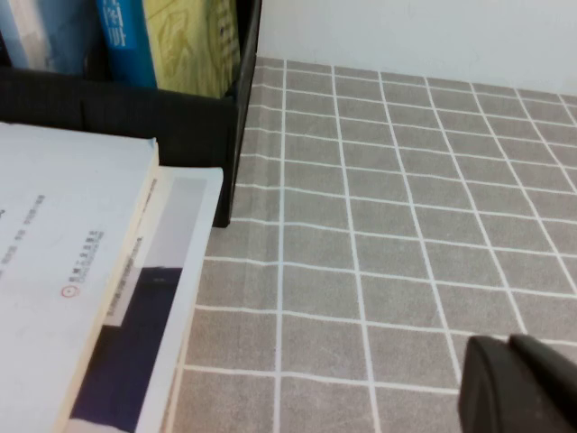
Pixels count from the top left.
How far is point (526,247) from point (560,34), in cm? Use a full sentence.

Measured point to point, point (526,247) and point (560,34) are 27.9cm apart.

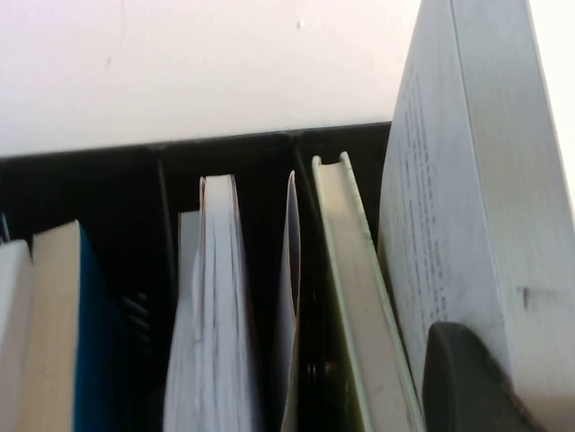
How far is point (534,115) from point (495,418), in cm? Use a full sentence.

Measured point to point, point (534,115) and point (495,418) are 8.8cm apart.

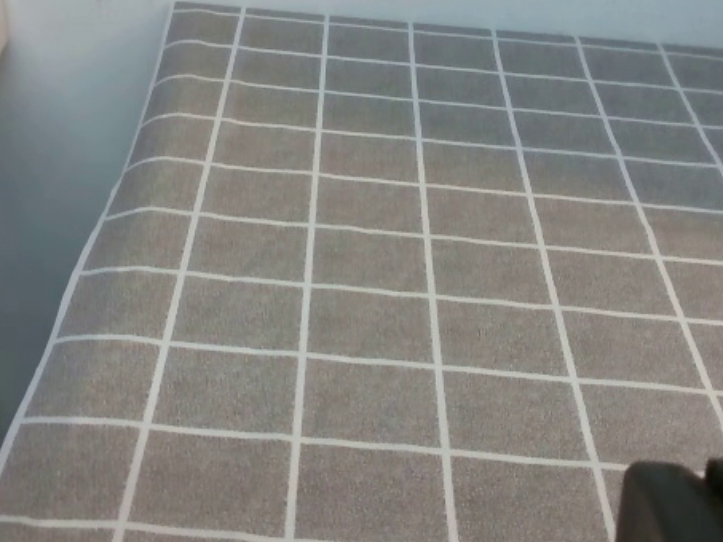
How far is point (701,480) from point (243,225), in cm? Use a full sentence.

Measured point to point, point (701,480) and point (243,225) are 34.3cm apart.

